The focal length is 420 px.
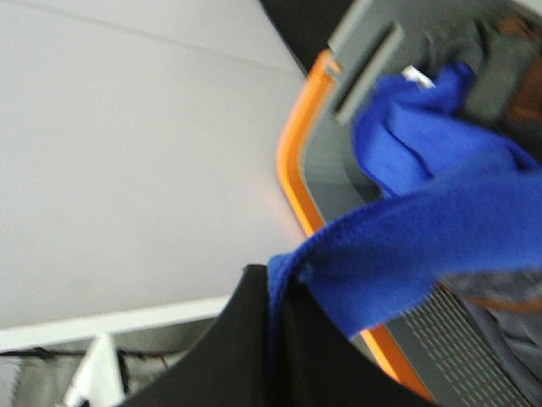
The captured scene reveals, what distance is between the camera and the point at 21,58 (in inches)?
15.41

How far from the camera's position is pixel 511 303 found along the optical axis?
1.270 feet

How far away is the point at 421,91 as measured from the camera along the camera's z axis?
410mm

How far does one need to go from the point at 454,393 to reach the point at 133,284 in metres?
0.27

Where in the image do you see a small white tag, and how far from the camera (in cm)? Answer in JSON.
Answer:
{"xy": [417, 76], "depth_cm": 42.7}

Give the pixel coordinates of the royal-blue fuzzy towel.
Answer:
[423,220]

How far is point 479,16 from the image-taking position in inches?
16.16

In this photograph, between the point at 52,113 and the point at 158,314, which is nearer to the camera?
the point at 158,314

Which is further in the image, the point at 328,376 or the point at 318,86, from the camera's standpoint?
the point at 318,86

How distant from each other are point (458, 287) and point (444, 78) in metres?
0.21

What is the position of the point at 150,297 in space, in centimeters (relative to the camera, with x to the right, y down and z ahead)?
(-8.6, 8.1, 30.3)

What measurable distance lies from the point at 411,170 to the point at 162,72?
0.30 meters

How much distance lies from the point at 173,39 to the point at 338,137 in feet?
0.83

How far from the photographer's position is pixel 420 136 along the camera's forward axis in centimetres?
37.2

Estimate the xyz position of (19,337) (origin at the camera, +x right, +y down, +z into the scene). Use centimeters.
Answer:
(-14.8, 9.0, 25.1)

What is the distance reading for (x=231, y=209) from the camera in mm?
396

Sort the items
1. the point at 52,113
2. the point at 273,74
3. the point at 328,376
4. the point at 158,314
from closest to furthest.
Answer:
the point at 328,376 < the point at 158,314 < the point at 52,113 < the point at 273,74

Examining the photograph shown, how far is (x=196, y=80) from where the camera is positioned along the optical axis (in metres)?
0.50

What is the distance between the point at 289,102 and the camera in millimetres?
576
